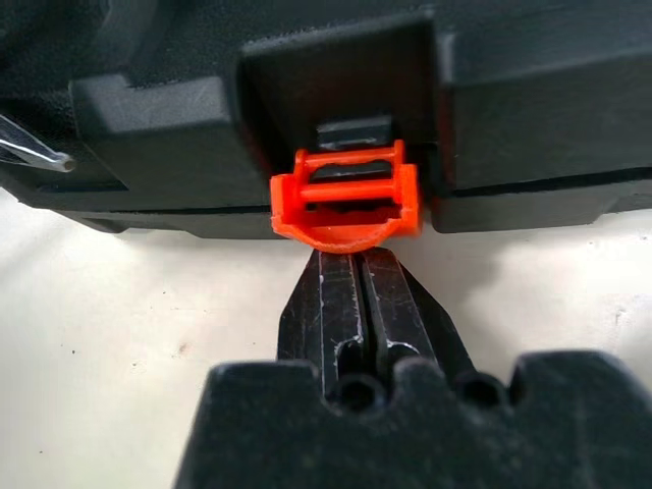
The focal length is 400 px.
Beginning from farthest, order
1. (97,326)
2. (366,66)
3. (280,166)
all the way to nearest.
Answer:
(97,326) > (280,166) > (366,66)

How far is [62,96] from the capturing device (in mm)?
78

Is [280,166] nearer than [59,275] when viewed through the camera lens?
Yes

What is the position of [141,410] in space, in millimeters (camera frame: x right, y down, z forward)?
(-52, 48, 116)

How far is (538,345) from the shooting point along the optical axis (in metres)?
0.09

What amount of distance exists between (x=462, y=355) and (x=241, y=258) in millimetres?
79

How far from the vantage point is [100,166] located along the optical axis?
92mm

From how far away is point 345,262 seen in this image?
3.59 inches

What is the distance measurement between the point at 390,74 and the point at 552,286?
0.07 metres

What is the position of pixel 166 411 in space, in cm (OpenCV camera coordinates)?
(-4.4, 4.8, 11.4)

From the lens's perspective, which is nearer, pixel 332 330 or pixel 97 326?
pixel 332 330

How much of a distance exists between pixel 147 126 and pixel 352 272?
0.162 ft

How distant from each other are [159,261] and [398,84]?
0.338 feet

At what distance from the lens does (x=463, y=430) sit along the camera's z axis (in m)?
0.05

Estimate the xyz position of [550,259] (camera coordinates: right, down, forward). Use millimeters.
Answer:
(56, 4, 98)

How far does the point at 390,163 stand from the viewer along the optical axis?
8.0cm

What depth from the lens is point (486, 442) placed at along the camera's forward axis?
50 millimetres

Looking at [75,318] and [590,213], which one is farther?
[75,318]

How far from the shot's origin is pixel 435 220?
10.0 cm

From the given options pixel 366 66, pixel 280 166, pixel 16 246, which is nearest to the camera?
pixel 366 66

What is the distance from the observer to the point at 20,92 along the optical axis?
3.22 inches

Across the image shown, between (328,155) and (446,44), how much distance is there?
0.03 m

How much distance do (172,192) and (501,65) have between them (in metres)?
0.07
